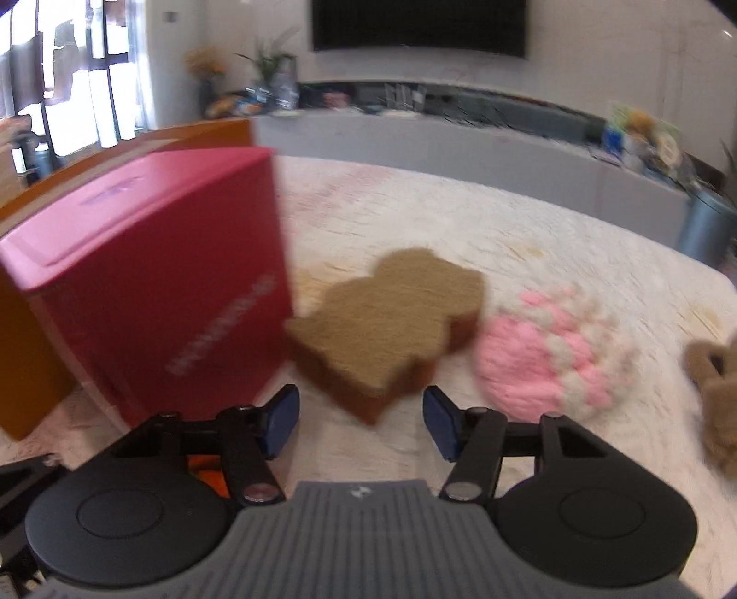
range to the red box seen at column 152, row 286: 4.1in.
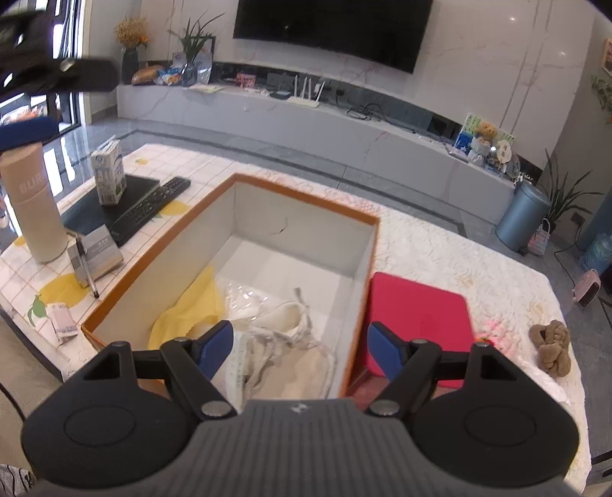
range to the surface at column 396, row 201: 61.2in.
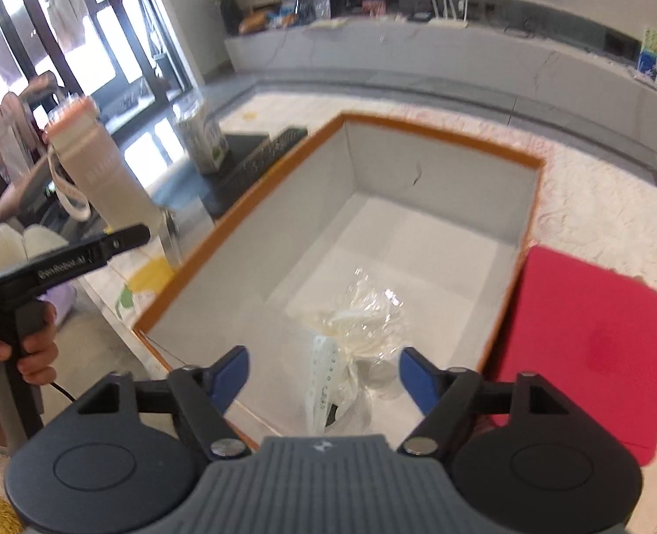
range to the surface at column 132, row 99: 98.9in.
